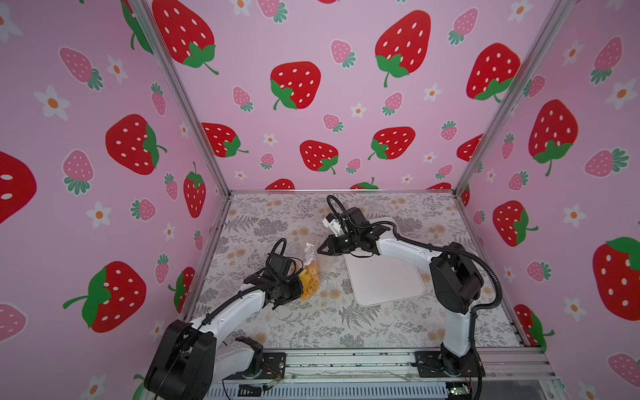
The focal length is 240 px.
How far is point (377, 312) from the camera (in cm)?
86.6
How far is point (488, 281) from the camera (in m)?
0.94
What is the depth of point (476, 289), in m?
0.54
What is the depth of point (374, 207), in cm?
117.7
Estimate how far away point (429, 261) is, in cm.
53.5
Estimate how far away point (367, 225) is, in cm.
74.7
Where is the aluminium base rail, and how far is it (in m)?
(510, 373), 0.744 m
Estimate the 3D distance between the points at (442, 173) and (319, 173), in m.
0.61
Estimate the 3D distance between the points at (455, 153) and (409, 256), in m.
0.75
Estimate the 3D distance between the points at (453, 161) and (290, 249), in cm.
85.3
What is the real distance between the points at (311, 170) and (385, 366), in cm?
84.9
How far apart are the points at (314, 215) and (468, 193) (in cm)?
76.7
